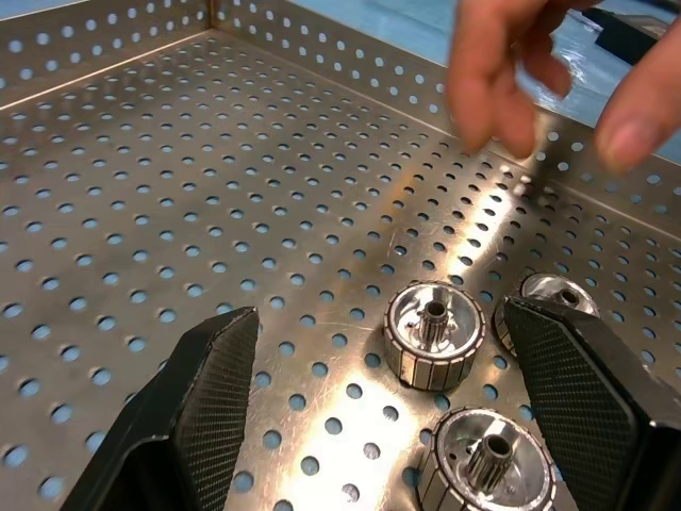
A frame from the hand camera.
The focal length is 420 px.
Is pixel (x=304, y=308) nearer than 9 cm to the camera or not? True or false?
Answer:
False
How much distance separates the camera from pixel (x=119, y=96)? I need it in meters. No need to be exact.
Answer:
0.30
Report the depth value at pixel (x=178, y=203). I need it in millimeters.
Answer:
249
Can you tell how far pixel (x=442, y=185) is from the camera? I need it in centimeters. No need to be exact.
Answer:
29
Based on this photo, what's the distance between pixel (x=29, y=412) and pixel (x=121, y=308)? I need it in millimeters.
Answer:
55
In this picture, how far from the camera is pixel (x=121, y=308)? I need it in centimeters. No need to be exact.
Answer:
20
